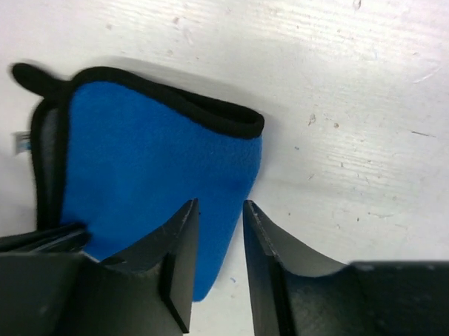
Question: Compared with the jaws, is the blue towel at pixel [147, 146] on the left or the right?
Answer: Left.

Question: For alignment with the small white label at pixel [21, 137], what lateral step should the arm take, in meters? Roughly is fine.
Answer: Left: 0.16m.

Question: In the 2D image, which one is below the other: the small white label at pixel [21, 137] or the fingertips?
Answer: The fingertips.

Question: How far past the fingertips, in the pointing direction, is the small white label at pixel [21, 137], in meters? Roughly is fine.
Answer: 0.08m.

